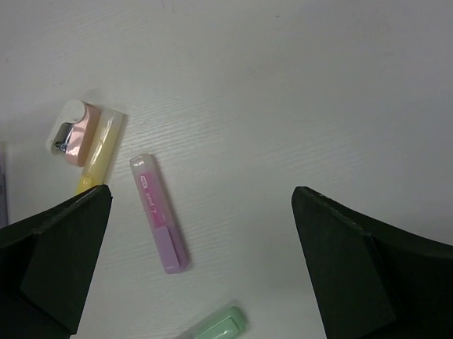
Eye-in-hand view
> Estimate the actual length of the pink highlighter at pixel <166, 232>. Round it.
0.12 metres
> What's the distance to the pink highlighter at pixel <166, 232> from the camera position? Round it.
0.29 metres
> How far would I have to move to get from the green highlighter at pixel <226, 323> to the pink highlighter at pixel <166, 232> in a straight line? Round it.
0.09 metres
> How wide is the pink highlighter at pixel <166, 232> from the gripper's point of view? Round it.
0.02 metres
